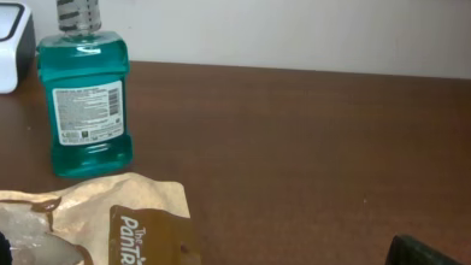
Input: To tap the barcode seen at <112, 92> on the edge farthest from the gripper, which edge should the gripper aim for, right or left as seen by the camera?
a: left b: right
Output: a
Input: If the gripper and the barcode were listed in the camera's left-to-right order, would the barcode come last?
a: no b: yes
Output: a
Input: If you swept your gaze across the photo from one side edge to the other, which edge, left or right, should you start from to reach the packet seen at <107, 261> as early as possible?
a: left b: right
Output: a
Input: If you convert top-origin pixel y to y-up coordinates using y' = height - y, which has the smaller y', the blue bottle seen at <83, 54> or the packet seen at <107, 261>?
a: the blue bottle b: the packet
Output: b
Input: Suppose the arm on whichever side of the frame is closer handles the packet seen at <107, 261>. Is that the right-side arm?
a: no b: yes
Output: a
